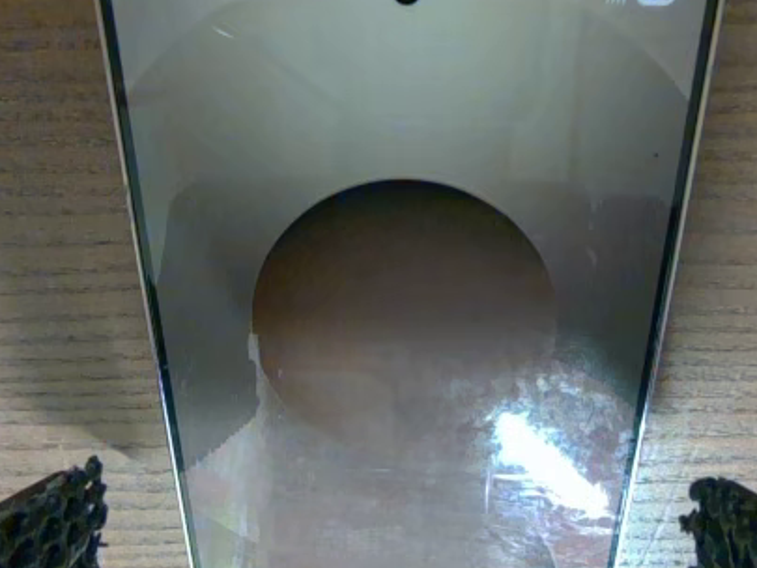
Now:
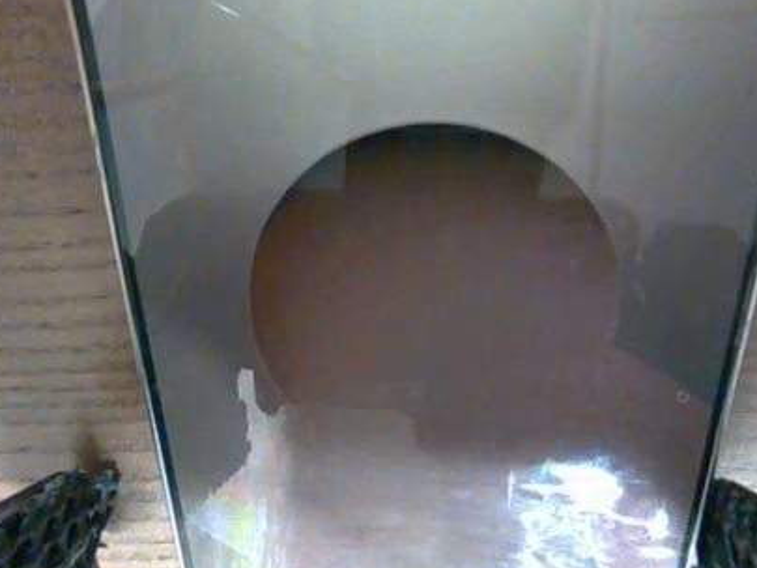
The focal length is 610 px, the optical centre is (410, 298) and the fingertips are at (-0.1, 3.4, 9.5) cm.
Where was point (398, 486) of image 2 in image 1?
[375, 475]
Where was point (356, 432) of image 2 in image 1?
[340, 427]
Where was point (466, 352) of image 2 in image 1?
[433, 362]
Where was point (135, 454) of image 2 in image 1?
[148, 449]
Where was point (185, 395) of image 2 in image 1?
[196, 392]
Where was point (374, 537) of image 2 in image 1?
[354, 519]
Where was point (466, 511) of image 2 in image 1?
[432, 496]
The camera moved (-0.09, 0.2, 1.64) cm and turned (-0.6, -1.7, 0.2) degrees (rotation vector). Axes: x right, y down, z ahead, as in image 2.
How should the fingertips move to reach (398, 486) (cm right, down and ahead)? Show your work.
Match in image 1: (375, 475)
Lens distortion: small
With the camera's turn undone = (375, 475) rotated by (0.6, 1.7, -0.2) degrees = (394, 468)
Parallax in y = 468 - 486 = -18 px
Pixels from centre = 468 - 298 = 170 px
Depth = (focal length × move down - pixels from centre × move ahead) / parallax = (610 × 0.2 - 170 × 1.64) / (-18) = (122 - 278.8) / (-18) = -156.8 / (-18) = 8.7 cm
Right of the camera = (x - centre x) × depth / focal length = (398 - 410) × 8.7 / 610 = -0.2 cm
Down from the camera = (y - centre y) × depth / focal length = (486 - 298) × 8.7 / 610 = 2.7 cm
From the fingertips = (right, down, depth) - fingertips = (-0.2, 2.7, 8.7) - (-0.1, 3.4, 9.5) = (-0.1, -0.7, -0.8) cm
If I closed now, would that point be between the fingertips? yes
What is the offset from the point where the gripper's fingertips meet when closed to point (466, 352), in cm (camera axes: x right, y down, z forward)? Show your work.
Match in image 1: (433, 362)
Lens distortion: small
With the camera's turn undone = (433, 362) rotated by (0.6, 1.7, -0.2) degrees = (451, 356)
Parallax in x = 451 - 466 = -15 px
Pixels from centre = 451 - 410 = 41 px
Depth = (focal length × move right - pixels from centre × move ahead) / parallax = (610 × (-0.09) - 41 × 1.64) / (-15) = (-54.9 - 67.24) / (-15) = -122.14 / (-15) = 8.1 cm
Right of the camera = (x - centre x) × depth / focal length = (466 - 410) × 8.1 / 610 = 0.7 cm
Down from the camera = (y - centre y) × depth / focal length = (352 - 298) × 8.1 / 610 = 0.7 cm
From the fingertips = (right, down, depth) - fingertips = (0.7, 0.7, 8.1) - (-0.1, 3.4, 9.5) = (0.8, -2.7, -1.4) cm
If I closed now, would that point be between the fingertips? no
